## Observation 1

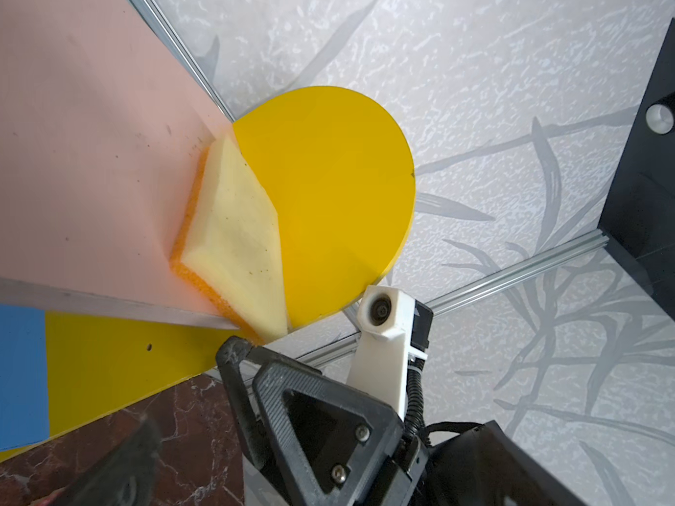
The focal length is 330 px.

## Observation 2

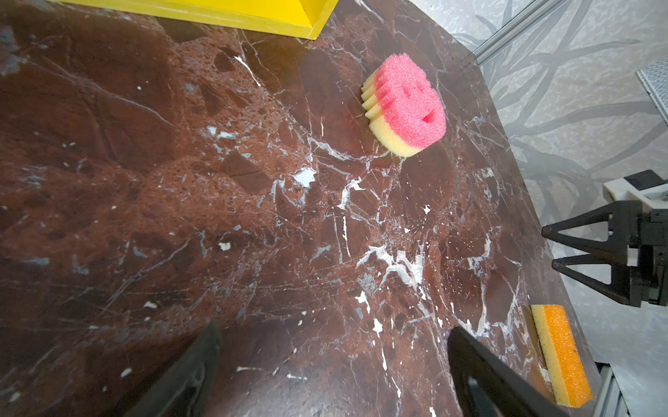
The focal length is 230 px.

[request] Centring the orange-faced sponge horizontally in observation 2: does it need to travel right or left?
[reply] left
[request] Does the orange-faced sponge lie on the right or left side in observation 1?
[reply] left
